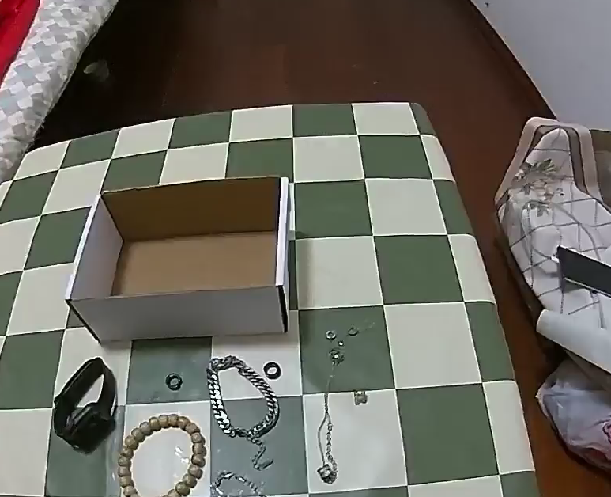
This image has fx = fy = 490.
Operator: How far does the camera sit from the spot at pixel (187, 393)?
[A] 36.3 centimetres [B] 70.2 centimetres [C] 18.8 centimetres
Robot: A
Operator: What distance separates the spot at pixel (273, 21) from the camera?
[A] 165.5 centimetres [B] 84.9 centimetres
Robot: A
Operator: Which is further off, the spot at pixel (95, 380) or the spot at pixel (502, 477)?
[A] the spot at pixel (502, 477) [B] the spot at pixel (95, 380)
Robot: B
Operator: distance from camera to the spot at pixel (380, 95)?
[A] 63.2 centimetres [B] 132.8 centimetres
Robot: B
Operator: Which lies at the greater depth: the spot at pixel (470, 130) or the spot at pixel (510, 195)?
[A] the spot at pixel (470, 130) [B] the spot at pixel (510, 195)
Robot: A
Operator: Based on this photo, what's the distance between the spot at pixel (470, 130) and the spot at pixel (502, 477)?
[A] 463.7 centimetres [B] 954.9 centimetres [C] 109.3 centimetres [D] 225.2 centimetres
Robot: C
